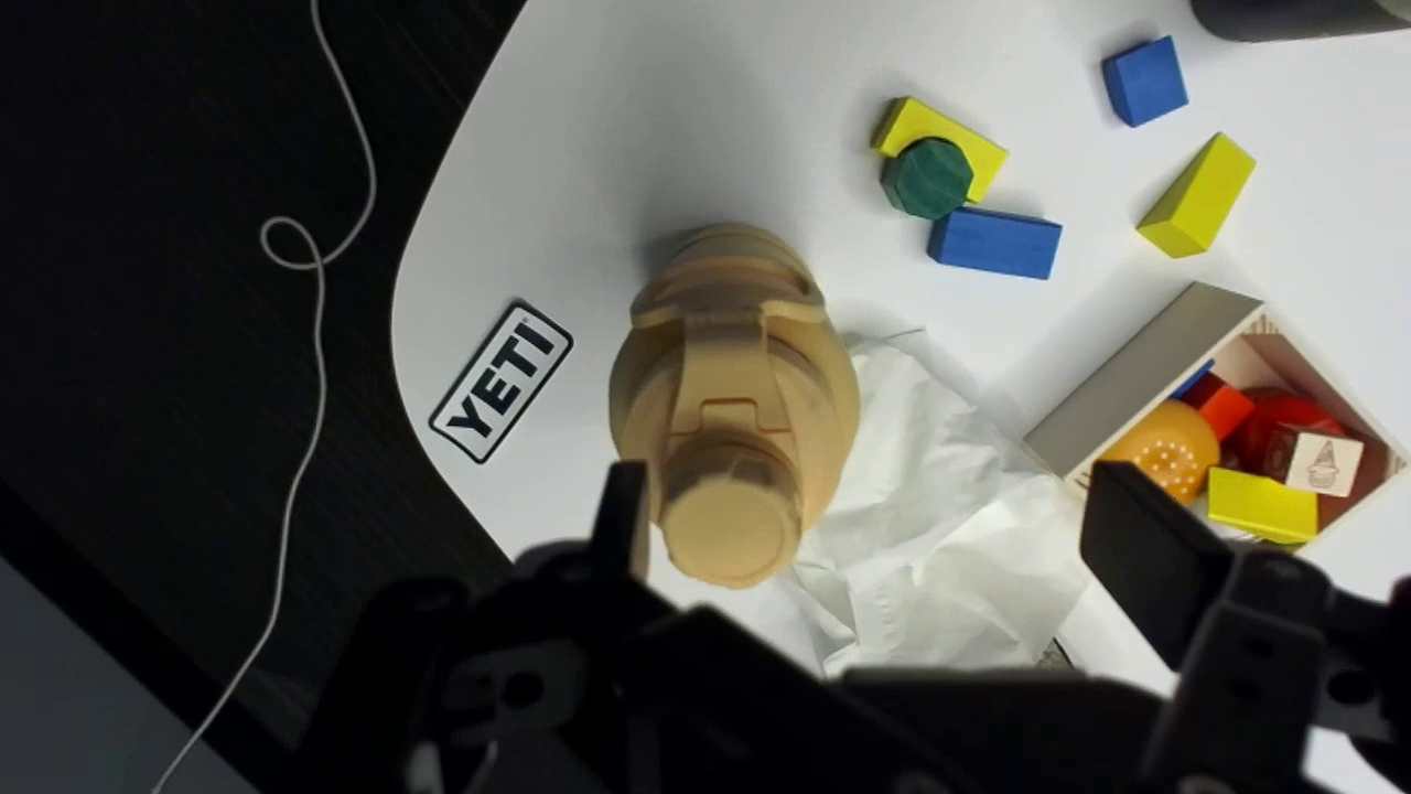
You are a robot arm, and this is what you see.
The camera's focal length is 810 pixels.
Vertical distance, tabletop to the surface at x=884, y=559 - 72 mm
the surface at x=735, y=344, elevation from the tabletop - 241 mm
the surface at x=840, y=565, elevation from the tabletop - 69 mm
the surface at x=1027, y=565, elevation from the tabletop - 42 mm
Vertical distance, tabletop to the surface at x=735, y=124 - 0 mm
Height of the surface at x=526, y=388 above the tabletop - 0 mm
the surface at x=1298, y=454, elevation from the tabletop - 76 mm
